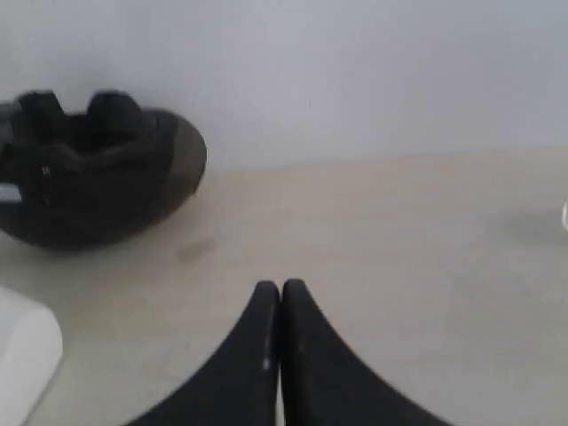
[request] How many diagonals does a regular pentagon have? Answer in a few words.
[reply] Five diagonals
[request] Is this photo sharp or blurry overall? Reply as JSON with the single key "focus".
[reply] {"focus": "blurry"}
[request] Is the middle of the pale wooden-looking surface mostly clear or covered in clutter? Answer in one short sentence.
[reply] The middle of the surface is mostly clear.
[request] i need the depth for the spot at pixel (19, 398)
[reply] 13.5 inches from the camera.
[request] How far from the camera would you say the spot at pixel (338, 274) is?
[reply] Somewhere near 17.5 inches.
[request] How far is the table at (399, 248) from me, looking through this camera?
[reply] I'd estimate 18.6 inches.
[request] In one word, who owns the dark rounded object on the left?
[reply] Unknown
